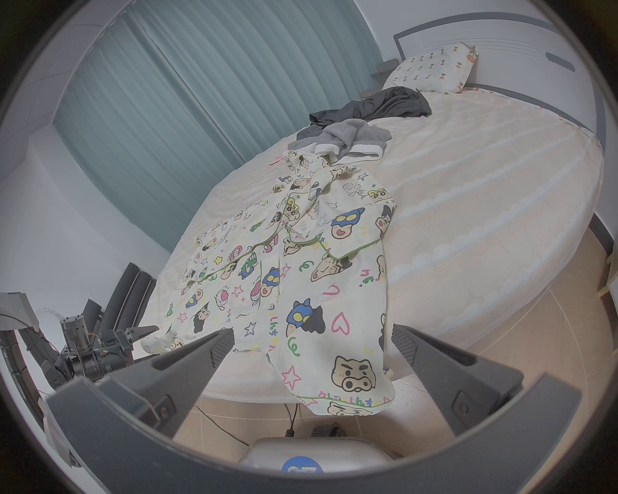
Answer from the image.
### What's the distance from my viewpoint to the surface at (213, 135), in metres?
~1.234 metres

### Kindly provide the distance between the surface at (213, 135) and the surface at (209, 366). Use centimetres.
~181.5 centimetres

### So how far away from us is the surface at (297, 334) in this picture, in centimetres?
~17.6 centimetres

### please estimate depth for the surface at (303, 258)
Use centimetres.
~23.6 centimetres

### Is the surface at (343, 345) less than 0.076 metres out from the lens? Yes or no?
no

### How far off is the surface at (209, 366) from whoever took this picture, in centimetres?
~6.1 centimetres

